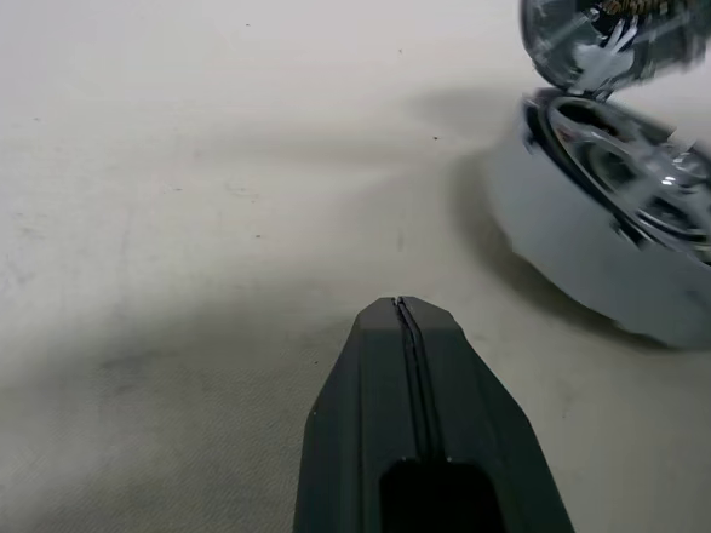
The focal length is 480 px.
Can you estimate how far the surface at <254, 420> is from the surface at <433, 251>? roughly 6.7 cm
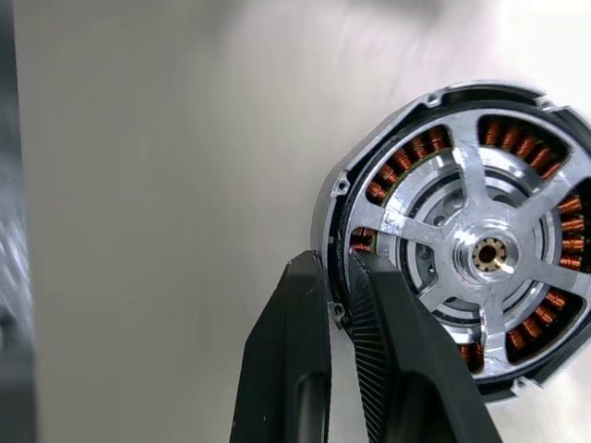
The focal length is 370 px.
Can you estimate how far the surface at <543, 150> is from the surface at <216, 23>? roughly 11.1 cm
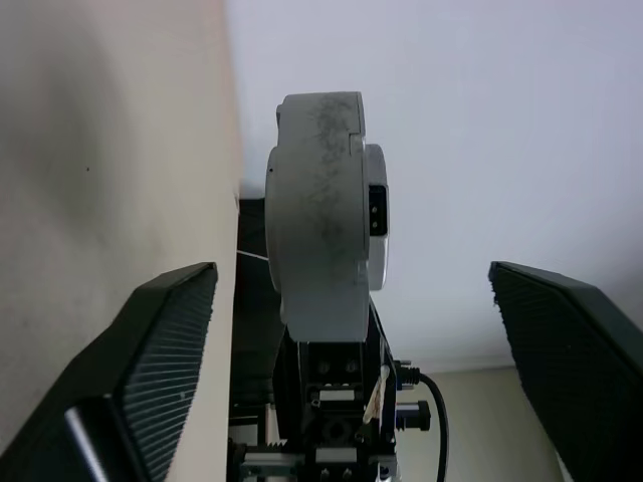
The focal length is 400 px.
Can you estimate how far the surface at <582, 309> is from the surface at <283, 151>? roughly 7.1 cm
